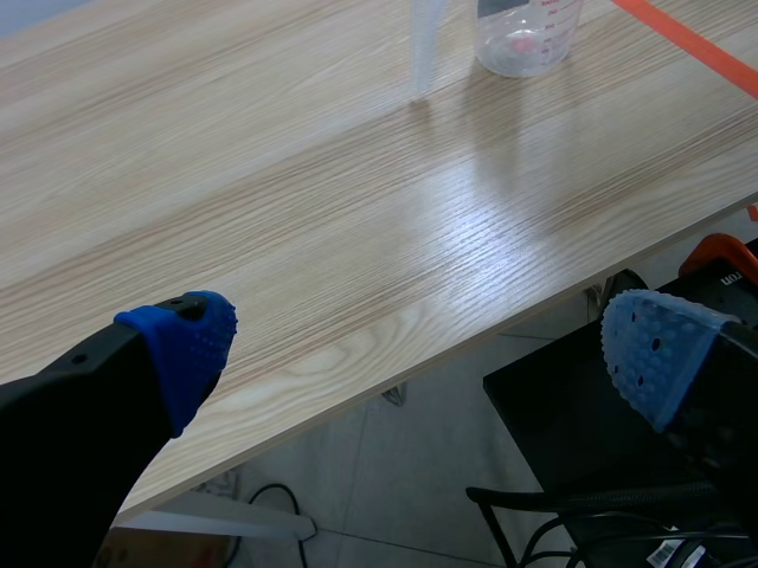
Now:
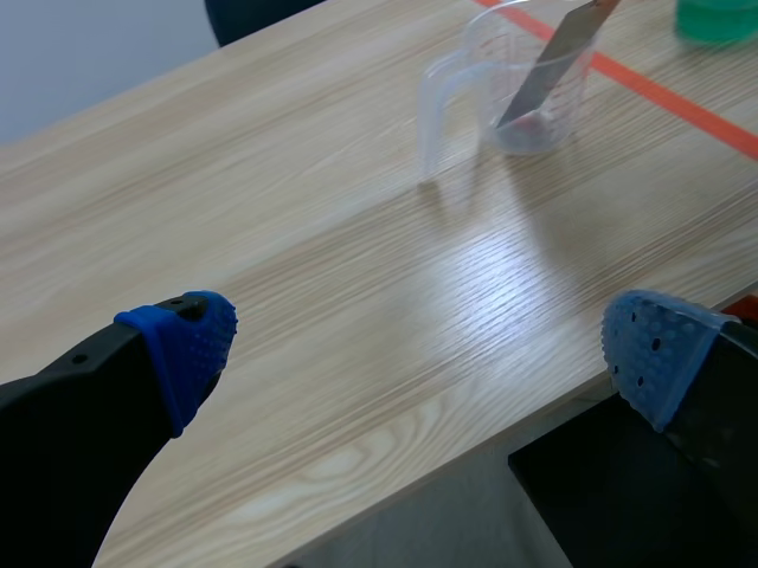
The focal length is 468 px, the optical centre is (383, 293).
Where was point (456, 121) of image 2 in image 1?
[452, 40]
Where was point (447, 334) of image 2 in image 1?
[429, 246]
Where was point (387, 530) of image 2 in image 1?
[367, 454]
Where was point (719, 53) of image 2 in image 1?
out of view
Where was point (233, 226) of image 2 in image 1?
[223, 138]
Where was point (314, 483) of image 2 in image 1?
[298, 377]
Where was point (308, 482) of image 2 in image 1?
[292, 376]
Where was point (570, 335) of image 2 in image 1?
[548, 250]
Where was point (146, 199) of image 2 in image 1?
[132, 109]
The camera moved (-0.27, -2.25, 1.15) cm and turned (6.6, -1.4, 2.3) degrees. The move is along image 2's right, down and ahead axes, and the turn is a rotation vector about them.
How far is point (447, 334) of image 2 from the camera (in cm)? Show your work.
Same point in image 1: (429, 246)
Lens distortion: small
Without the rotation = (429, 246) rotated by (-6.6, 1.4, -2.3) degrees = (439, 298)
Parallax in y = 298 - 334 = -36 px
Pixels from centre = 298 - 293 = 5 px
Depth = (focal length * move down - pixels from centre * move ahead) / parallax = (468 * (-2.25) - 5 * 1.15) / (-36) = (-1053 - 5.75) / (-36) = -1058.75 / (-36) = 29.4 cm
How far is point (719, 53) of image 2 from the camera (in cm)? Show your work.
Same point in image 1: out of view, so can't triangulate
Depth by eye ~ 39.0 cm
